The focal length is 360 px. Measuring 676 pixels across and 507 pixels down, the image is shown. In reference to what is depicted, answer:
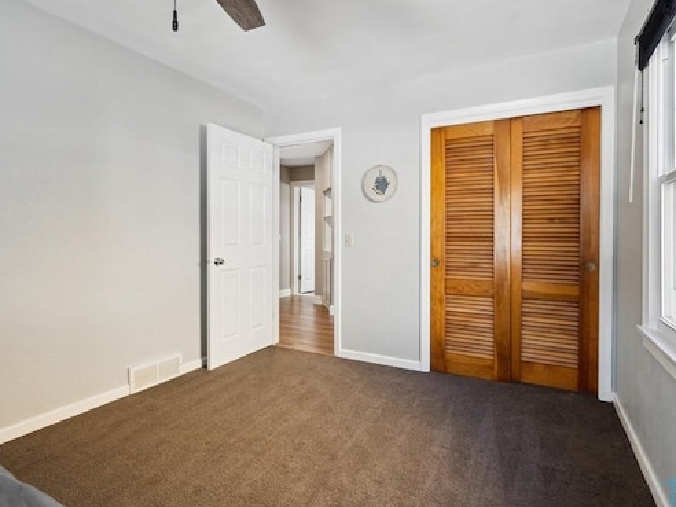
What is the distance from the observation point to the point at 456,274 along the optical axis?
285 centimetres

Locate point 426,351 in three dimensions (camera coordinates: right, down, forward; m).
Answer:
(0.77, 0.82, 2.97)

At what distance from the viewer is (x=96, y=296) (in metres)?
2.59

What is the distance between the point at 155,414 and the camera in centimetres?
246

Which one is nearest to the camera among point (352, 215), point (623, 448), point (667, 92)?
point (667, 92)

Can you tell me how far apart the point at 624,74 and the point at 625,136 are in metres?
0.41

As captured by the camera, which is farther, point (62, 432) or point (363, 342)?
point (363, 342)

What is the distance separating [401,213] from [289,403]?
67.1 inches

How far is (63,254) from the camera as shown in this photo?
7.99 feet

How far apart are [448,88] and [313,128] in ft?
4.40

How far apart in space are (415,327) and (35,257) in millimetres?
2611

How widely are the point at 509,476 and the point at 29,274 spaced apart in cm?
282

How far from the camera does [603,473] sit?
160 cm

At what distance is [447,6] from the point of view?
6.51 ft

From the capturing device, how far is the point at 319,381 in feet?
9.43

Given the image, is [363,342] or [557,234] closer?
[557,234]

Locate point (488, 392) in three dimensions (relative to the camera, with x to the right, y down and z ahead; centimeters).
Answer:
(111, 101, 253)

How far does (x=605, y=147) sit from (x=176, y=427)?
3.27 metres

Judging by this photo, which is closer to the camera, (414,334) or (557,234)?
(557,234)

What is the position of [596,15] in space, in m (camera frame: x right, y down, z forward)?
(1.59, -1.45, 1.96)

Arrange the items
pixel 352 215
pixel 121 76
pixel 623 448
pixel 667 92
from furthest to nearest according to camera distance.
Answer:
pixel 352 215 > pixel 121 76 > pixel 623 448 > pixel 667 92

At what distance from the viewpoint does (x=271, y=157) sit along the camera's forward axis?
377 cm

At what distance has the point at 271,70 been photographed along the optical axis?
9.73ft
